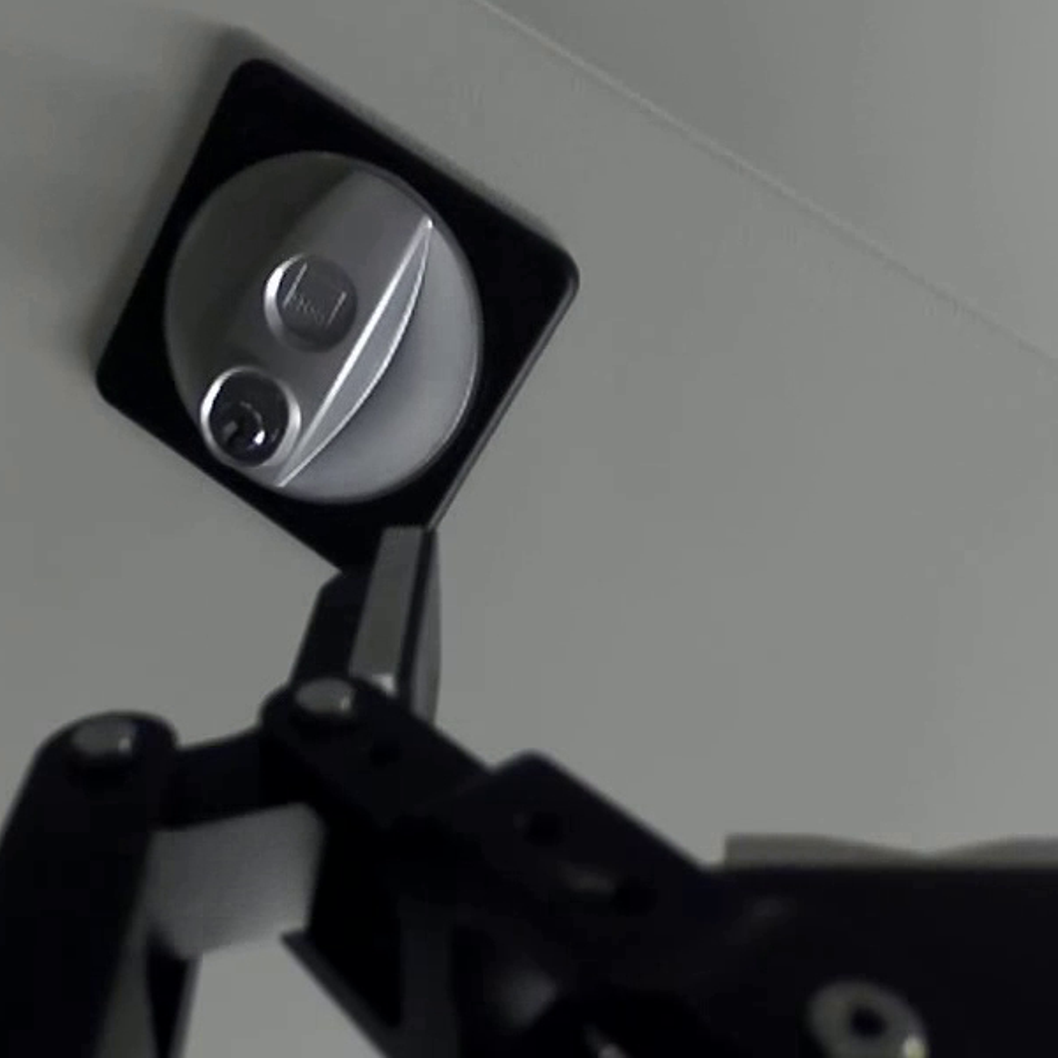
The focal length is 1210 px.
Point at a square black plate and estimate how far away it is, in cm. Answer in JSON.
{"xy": [279, 117], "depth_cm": 24.7}
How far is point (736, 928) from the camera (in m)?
0.081
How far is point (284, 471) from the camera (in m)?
0.250
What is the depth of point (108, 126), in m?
0.261
